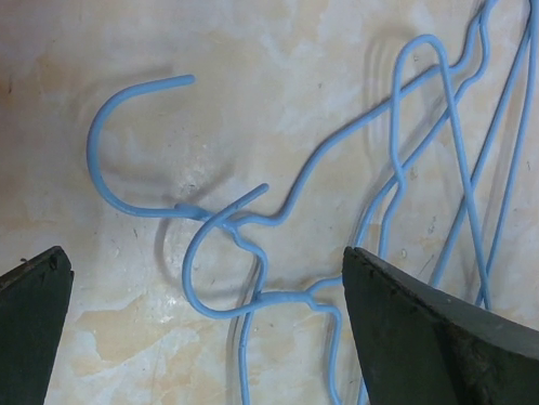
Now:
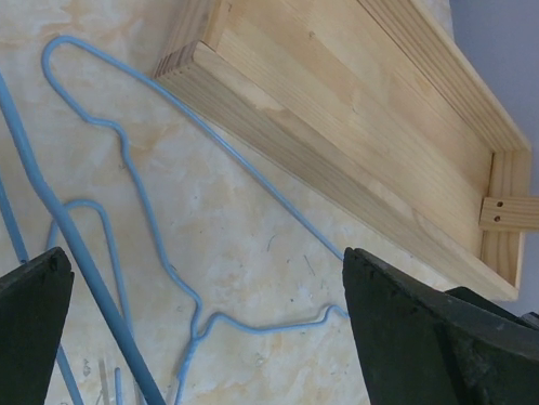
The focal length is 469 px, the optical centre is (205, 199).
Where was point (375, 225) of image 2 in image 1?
out of view
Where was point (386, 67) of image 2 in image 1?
out of view
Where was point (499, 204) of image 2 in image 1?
out of view
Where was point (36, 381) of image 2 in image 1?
on the gripper
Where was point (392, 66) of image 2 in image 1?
out of view
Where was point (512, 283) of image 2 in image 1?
out of view
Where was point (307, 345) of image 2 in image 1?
out of view
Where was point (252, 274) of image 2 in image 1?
out of view
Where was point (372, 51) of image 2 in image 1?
out of view
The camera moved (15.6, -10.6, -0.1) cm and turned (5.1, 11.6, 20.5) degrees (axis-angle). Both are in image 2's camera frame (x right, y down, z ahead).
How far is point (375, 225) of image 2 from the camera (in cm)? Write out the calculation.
In image 1: out of view, so can't triangulate
Depth ≈ 49.2 cm
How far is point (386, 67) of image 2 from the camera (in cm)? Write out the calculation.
In image 1: out of view, so can't triangulate
Depth ≈ 53.5 cm
